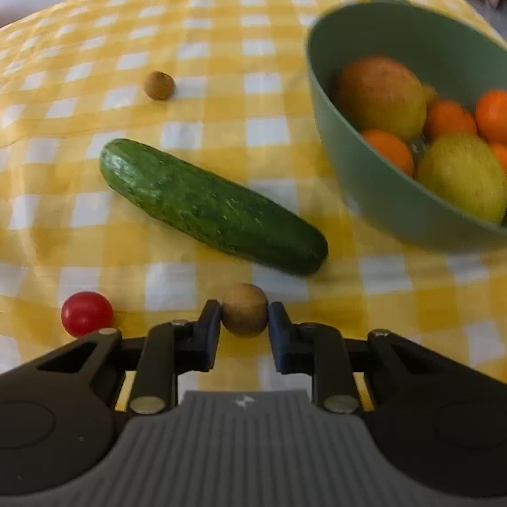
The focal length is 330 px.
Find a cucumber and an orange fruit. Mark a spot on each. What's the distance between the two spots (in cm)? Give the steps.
Cucumber: pixel (214, 210), depth ≈ 16.2 cm
Orange fruit: pixel (501, 116), depth ≈ 16.9 cm
Difference in the image plane ≈ 20.7 cm
Depth difference = 16.9 - 16.2 = 0.7 cm
Total distance = √(difference in the image plane² + depth difference²) = √(20.7² + 0.7²) = 20.7 cm
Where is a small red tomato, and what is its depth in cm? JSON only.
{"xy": [87, 311], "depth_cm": 16.0}
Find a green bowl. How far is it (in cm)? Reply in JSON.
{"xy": [447, 53], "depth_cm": 20.1}
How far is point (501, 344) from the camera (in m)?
0.154
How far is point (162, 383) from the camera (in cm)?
6.3
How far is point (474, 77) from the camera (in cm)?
20.1
